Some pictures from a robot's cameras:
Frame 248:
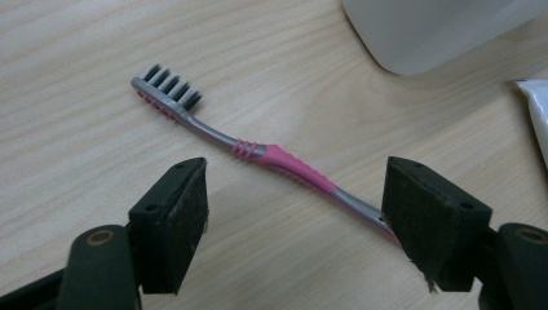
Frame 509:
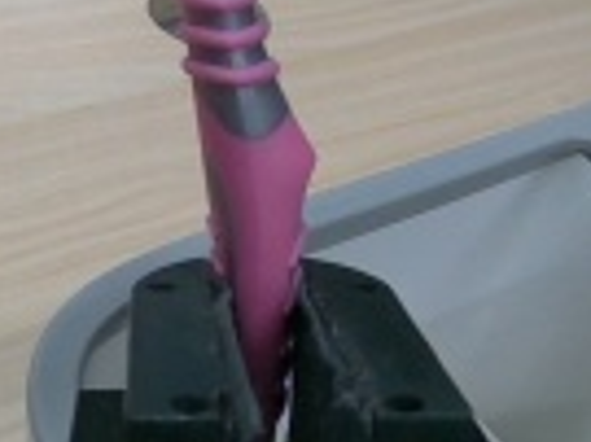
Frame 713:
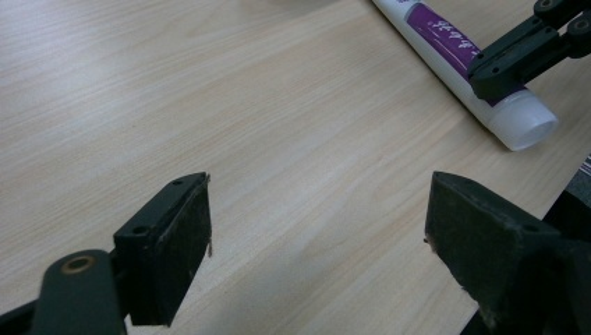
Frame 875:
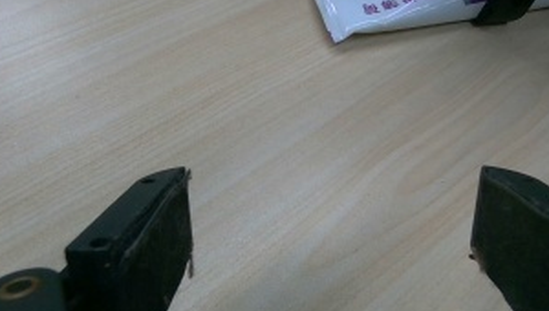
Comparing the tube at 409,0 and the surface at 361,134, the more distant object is the tube at 409,0.
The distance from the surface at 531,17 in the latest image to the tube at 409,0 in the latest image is 8.9 cm.
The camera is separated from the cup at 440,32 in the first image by 12.6 cm.
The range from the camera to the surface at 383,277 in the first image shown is 13.7 cm.
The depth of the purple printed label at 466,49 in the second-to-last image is 20.1 cm.
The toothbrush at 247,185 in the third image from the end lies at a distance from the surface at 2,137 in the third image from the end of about 22.7 cm.
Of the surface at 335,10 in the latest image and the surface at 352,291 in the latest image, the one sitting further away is the surface at 335,10 in the latest image.
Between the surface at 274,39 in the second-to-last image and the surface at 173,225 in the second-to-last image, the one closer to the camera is the surface at 173,225 in the second-to-last image.
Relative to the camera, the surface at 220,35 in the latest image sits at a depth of 20.1 cm.
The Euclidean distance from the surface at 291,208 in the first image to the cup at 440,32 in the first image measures 10.6 cm.
